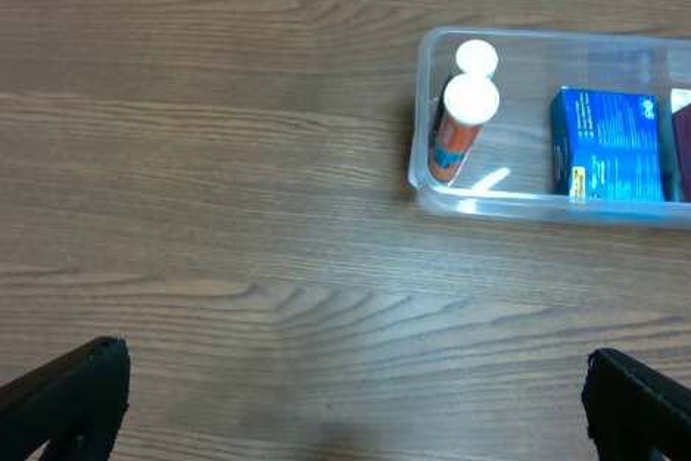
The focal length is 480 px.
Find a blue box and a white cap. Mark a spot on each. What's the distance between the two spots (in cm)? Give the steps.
Blue box: pixel (604, 122), depth ≈ 40.6 cm
White cap: pixel (473, 99), depth ≈ 29.8 cm
Offset in the image plane ≈ 13.9 cm
Depth offset = 40.6 − 29.8 = 10.8 cm
Distance = √(offset in the image plane² + depth offset²) = √(13.9² + 10.8²) = 17.6 cm
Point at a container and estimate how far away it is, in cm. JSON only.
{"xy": [646, 65], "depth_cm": 38.0}
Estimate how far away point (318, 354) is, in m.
0.392
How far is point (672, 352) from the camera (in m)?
0.394
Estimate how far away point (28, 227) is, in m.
0.417
